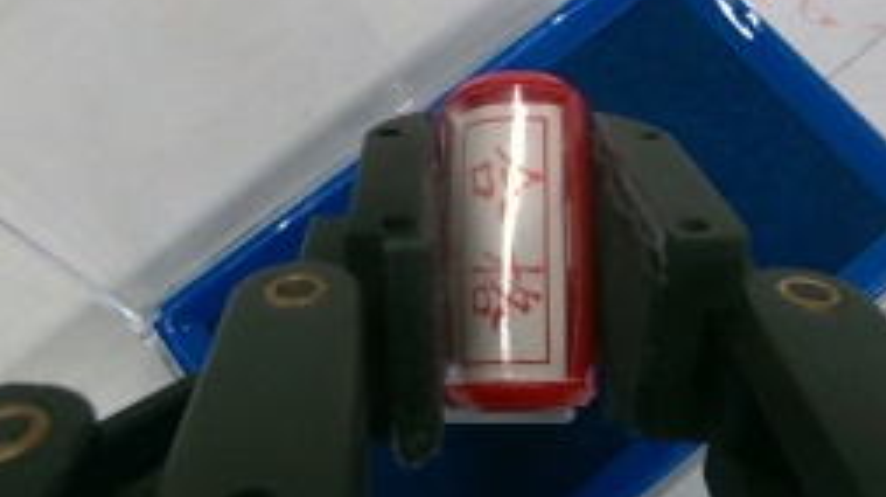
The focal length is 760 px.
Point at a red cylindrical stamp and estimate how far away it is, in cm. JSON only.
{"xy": [513, 173], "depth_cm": 10.4}
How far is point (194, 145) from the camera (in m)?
0.171
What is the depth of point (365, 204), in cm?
9.0
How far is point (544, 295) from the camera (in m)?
0.102
